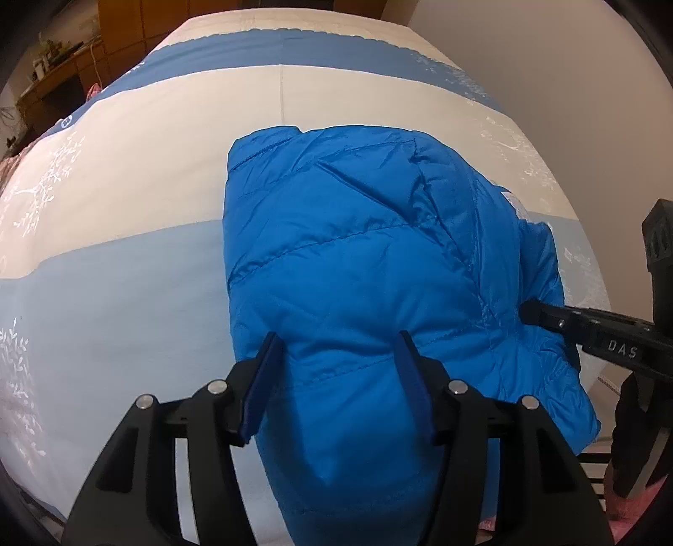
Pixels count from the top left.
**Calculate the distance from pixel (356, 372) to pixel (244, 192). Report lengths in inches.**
about 5.9 inches

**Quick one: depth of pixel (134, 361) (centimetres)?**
about 14.7 centimetres

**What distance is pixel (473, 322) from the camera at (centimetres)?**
about 14.5 centimetres

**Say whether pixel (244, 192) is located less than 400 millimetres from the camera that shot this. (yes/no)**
yes

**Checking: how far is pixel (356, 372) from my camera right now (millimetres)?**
about 122 millimetres

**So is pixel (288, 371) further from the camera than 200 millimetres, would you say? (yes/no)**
no

